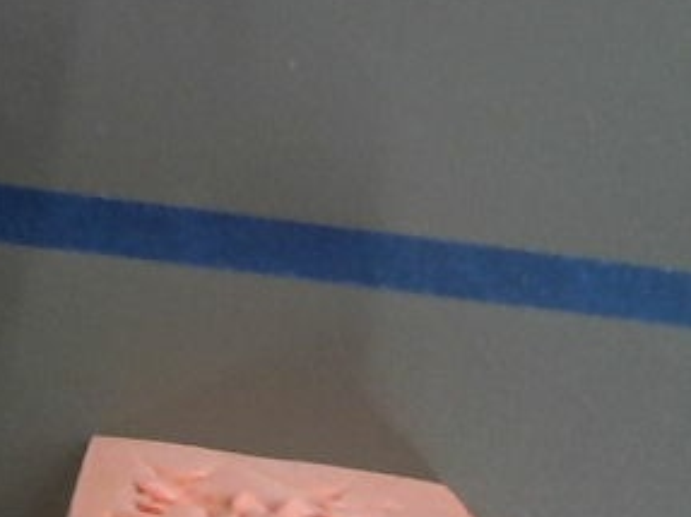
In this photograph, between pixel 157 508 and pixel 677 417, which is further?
pixel 677 417

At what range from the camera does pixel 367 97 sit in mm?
188

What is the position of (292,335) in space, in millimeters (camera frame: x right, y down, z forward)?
(-9, 13, 190)

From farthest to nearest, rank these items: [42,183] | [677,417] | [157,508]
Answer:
[677,417], [42,183], [157,508]

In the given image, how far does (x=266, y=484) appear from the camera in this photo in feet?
0.573

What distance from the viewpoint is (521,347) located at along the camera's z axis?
7.74 inches

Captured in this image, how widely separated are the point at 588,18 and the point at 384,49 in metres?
0.035

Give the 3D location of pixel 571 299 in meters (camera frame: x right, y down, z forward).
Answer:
(0.039, 0.007, 0.197)

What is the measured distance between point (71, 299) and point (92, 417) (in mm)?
20

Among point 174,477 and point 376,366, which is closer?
point 174,477

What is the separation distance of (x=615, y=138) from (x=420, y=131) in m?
0.034

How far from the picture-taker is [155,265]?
0.185m

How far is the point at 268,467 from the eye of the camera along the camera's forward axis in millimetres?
185

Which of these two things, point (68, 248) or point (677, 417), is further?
point (677, 417)

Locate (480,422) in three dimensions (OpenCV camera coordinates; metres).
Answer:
(0.023, 0.029, 0.197)

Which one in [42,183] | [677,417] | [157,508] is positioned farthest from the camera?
[677,417]

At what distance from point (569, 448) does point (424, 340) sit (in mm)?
33

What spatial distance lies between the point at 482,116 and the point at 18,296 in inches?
3.29

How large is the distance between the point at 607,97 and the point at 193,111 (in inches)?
2.77

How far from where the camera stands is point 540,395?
0.198 metres

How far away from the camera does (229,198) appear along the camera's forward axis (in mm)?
186

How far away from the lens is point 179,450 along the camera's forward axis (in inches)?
7.26

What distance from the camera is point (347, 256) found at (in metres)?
0.190
